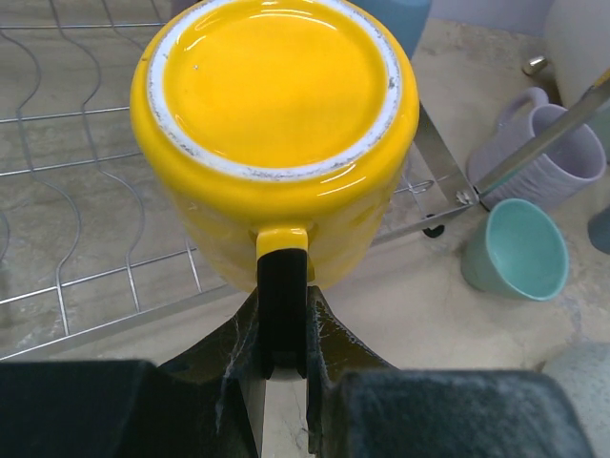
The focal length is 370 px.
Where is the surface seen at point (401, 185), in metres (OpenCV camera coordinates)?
(0.094, -0.048, 0.381)

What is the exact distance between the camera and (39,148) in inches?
11.39

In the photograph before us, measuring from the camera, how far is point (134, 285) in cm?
26.9

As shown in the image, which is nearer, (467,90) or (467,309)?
(467,309)

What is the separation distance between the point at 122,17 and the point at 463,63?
0.420m

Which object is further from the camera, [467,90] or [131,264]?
[467,90]

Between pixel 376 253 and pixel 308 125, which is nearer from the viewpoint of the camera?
pixel 308 125

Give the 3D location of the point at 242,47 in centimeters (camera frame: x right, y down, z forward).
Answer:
(-1.9, -5.2, 10.4)

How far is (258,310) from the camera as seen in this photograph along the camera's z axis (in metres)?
0.100

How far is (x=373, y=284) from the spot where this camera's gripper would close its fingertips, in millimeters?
192

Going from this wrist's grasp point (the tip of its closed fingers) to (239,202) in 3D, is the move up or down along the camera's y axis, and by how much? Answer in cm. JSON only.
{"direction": "up", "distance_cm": 3.2}

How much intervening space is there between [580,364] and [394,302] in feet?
0.495

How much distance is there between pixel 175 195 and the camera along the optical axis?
3.72 inches

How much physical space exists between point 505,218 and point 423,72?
22.8 centimetres

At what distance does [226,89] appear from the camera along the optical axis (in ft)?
0.326

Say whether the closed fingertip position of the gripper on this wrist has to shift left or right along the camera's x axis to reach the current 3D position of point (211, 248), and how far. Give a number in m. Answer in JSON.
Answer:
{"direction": "left", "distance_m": 0.023}

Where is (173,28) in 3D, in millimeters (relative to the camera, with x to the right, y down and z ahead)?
(-37, -56, 101)

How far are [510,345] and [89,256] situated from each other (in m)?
0.367

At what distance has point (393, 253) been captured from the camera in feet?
1.137

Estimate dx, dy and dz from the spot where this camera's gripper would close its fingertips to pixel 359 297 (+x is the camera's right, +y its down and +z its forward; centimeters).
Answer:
(5.1, 3.1, 17.1)

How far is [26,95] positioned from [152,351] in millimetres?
237

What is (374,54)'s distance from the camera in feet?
0.339

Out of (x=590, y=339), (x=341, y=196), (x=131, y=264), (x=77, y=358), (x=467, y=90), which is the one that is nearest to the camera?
(x=341, y=196)

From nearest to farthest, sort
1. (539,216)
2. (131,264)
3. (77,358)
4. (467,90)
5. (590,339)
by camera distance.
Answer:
(77,358), (131,264), (539,216), (590,339), (467,90)

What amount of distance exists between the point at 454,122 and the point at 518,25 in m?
0.263

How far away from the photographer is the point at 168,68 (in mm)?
97

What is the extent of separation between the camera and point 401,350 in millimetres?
311
